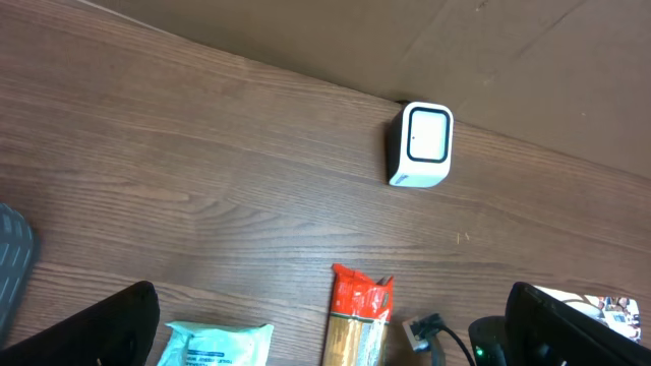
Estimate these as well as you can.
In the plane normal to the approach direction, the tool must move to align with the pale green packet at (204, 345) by 15.1 centimetres left and 28.3 centimetres down.
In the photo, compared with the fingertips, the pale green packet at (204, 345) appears lower.
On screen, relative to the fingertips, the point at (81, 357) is lower.
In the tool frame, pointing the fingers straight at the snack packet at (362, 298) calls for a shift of 5.1 centimetres right and 29.4 centimetres down.
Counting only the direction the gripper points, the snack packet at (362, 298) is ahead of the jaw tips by 29.3 centimetres.
